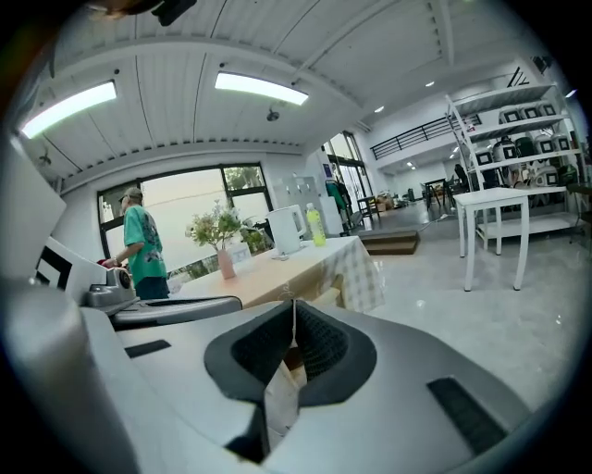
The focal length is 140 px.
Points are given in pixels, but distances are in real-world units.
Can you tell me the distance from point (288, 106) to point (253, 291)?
278.4cm

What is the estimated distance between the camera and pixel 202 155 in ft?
7.04

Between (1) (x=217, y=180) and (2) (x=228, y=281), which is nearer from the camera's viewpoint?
(2) (x=228, y=281)

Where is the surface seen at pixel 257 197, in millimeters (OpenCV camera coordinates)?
(-868, -821, 3021)

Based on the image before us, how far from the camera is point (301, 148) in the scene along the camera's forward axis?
3.40m

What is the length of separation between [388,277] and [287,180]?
7.853 feet

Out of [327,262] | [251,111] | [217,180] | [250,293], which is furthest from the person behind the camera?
[217,180]

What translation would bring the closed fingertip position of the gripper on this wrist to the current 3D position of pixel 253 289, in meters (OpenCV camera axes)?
(-0.116, 0.107, 0.275)

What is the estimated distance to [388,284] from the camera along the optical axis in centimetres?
135.0

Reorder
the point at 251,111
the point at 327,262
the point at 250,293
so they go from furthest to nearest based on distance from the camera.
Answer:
the point at 251,111, the point at 327,262, the point at 250,293

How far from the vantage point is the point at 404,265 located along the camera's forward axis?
1.56 meters

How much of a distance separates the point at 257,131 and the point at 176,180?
6.086 feet

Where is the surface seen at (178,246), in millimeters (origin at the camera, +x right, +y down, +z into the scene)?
(-2158, 229, 2098)

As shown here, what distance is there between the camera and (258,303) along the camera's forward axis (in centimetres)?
32.6

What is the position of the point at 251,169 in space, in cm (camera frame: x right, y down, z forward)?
(-103.4, -147.4, 295.4)

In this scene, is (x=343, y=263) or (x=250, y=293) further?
(x=343, y=263)

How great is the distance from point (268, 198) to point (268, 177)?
0.48 metres

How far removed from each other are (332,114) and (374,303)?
10.801 ft

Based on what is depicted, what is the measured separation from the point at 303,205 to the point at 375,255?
166.6 cm

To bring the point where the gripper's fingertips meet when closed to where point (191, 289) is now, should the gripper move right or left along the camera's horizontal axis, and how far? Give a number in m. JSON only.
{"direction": "left", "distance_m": 0.457}

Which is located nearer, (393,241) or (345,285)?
(345,285)

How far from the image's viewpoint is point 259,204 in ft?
9.97

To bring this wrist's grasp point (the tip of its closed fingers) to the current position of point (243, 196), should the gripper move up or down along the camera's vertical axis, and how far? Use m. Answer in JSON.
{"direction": "up", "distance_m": 0.856}

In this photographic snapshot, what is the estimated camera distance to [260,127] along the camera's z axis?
2244 millimetres

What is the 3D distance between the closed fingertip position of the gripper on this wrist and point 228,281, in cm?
49.1

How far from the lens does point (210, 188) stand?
248.1 cm

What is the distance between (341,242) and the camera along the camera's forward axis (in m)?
0.64
